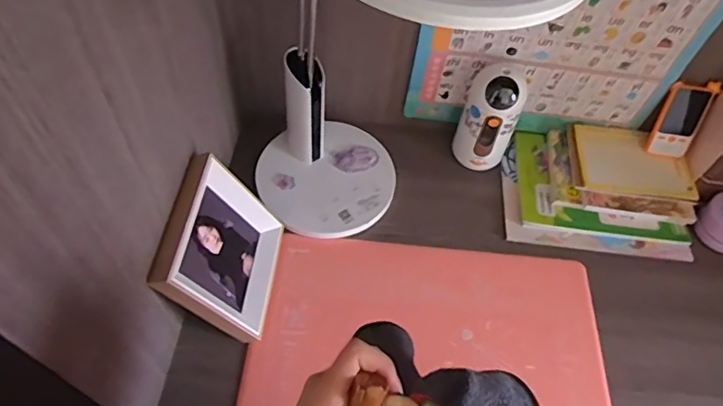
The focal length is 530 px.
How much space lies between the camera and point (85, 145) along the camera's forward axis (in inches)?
15.74

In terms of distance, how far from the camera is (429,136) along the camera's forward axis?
2.886 ft

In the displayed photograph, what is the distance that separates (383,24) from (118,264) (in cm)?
48.8

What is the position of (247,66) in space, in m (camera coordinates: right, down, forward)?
(-0.171, -0.205, 0.787)

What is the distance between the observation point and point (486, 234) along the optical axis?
0.796 meters

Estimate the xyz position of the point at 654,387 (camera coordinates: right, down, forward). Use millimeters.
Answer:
(376, 236, 683)

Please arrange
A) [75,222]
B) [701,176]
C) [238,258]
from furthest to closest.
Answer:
[701,176]
[238,258]
[75,222]

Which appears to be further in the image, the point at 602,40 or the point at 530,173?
the point at 530,173

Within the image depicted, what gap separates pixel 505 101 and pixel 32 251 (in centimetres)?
60.6

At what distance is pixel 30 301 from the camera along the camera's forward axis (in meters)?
0.361

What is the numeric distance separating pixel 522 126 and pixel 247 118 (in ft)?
1.503

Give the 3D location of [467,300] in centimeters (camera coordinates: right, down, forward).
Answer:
(14.4, 13.2, 71.9)

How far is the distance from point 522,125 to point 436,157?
0.545 feet

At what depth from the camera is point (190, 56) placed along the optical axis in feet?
1.941

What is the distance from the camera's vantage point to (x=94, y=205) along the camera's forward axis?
420mm

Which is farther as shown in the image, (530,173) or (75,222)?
(530,173)

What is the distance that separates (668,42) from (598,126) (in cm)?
17.7

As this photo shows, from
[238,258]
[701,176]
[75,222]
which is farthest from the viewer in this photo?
[701,176]

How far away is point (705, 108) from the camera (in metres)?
0.788

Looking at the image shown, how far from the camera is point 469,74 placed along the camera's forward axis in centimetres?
78.9

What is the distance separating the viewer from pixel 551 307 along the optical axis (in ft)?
2.347

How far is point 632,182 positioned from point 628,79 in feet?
0.502

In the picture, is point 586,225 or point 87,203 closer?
point 87,203
